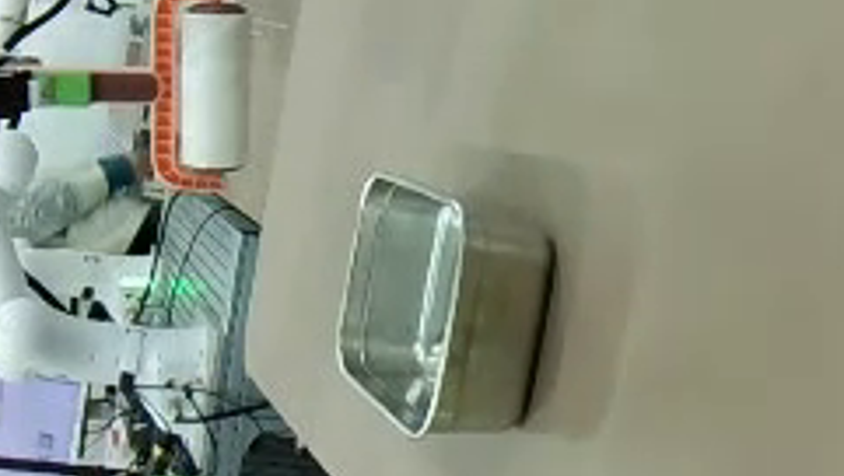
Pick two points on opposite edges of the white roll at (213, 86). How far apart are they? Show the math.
Actual size: about 10.5 cm
Opposite edges: (213, 5), (213, 169)
Size in pixels = 169 - 5 = 164 px
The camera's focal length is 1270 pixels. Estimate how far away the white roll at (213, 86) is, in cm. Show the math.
Depth = focal length * actual size / size in pixels = 1270 * 10.5 / 164 = 81.3 cm
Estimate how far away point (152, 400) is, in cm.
213.3
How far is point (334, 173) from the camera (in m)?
1.033
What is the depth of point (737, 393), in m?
0.493
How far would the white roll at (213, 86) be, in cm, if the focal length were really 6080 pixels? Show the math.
Depth = focal length * actual size / size in pixels = 6080 * 10.5 / 164 = 389.3 cm
